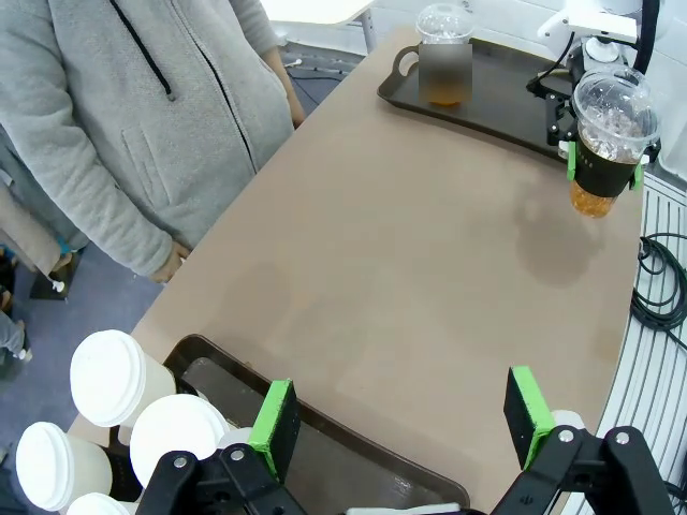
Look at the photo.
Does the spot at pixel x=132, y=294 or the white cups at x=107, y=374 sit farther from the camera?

the spot at pixel x=132, y=294

